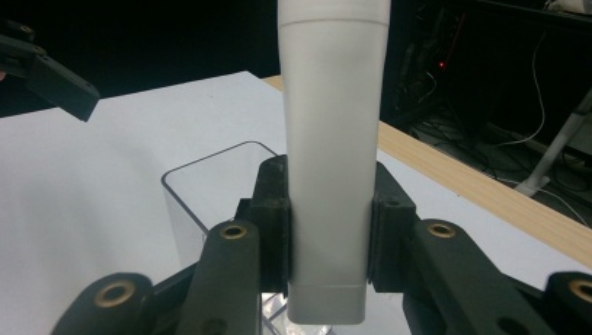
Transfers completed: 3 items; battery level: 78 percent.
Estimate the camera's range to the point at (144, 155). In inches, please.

13.8 in

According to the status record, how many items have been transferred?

The status record states that 3 items have been transferred.

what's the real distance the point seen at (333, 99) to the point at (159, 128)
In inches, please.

14.7 in

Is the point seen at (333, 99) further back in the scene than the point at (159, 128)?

nope

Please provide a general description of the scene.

A black gripper holds a white, elongated object upright above a white work surface. A clear, open container stands behind the gripper, and a strip of light wood runs along the edge of the surface. The background is dark, with loose cables visible on the right.

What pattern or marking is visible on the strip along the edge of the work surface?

A light wood grain

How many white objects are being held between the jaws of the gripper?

One white object is being held between the jaws.

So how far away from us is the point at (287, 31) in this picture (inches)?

2.8 in

